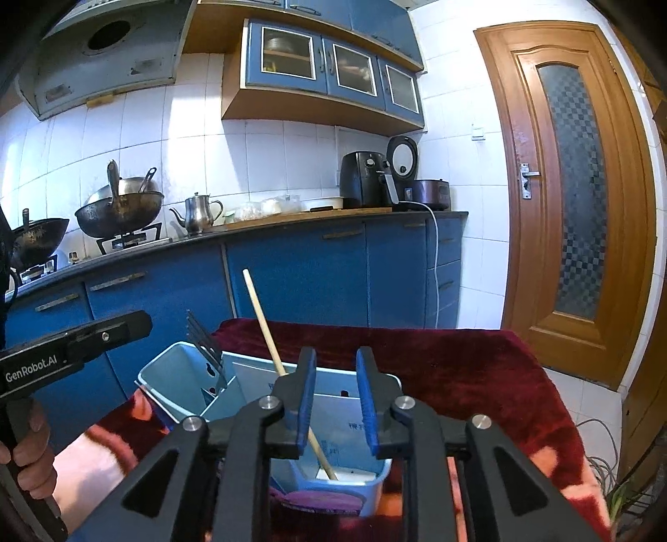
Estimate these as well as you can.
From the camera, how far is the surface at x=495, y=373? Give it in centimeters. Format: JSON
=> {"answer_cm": 27.6}
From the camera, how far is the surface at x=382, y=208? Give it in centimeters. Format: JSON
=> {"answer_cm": 88.6}
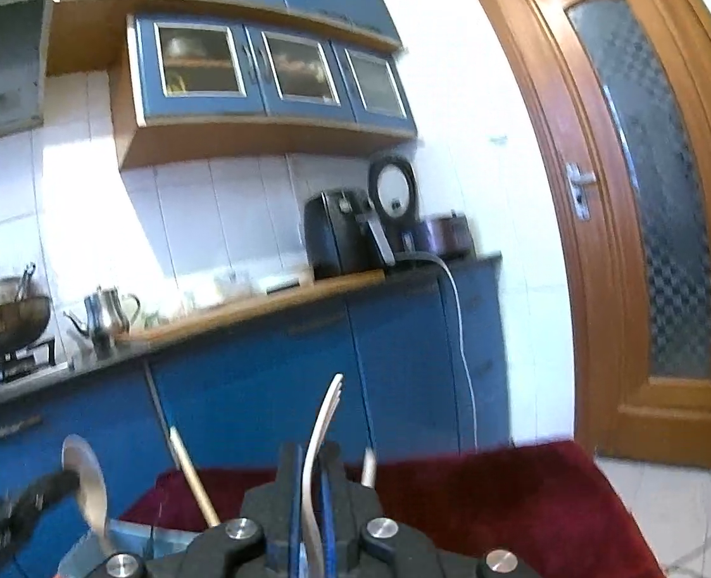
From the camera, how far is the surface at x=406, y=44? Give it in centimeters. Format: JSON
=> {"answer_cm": 144.8}
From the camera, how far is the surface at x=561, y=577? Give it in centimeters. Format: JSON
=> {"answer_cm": 19.9}
